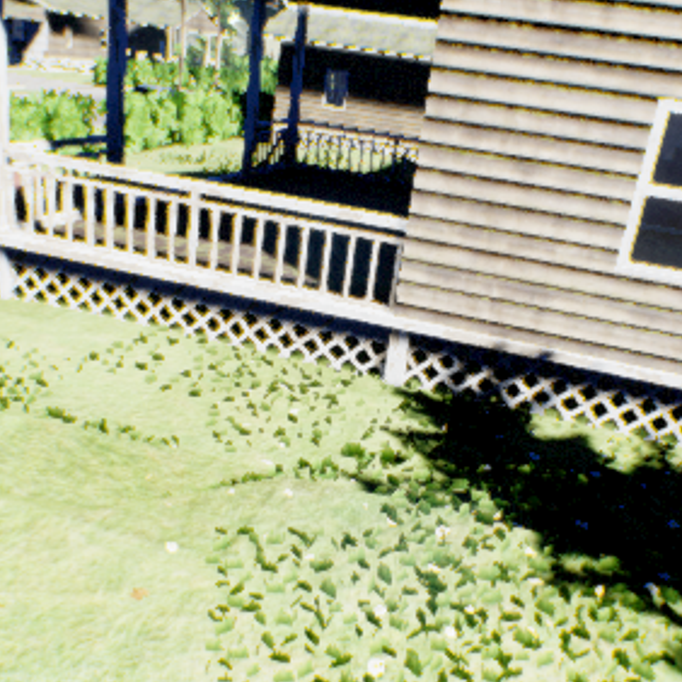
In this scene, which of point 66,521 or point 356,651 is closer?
point 356,651

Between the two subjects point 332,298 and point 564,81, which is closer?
point 564,81

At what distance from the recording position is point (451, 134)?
7.57 meters

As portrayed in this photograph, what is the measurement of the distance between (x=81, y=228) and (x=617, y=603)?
335 inches

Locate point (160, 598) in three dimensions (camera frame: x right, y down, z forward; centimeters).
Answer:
(-92, 133, 393)

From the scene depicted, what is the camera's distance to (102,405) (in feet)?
23.6

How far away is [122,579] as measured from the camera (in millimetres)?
4058

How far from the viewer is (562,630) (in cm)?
389

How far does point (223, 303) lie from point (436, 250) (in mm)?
2555

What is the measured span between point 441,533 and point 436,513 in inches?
11.4

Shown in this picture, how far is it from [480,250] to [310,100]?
1067 inches

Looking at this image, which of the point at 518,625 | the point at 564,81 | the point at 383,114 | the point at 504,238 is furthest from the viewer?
the point at 383,114

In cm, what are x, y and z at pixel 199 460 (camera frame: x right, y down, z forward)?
(-116, 101, 642)

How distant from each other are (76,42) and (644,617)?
6957 centimetres

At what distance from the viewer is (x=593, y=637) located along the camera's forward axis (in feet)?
12.9

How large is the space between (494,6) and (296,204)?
106 inches

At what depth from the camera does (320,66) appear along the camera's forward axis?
107 ft

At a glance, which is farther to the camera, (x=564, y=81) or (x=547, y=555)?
(x=564, y=81)

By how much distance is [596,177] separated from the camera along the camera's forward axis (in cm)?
730

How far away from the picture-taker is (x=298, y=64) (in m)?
17.8

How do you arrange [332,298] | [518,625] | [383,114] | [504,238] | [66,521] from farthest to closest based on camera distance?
[383,114] > [332,298] > [504,238] > [66,521] > [518,625]

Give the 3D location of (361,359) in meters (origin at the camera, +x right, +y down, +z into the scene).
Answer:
(0.26, 0.23, 9.15)

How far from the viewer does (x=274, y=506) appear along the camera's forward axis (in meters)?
4.84
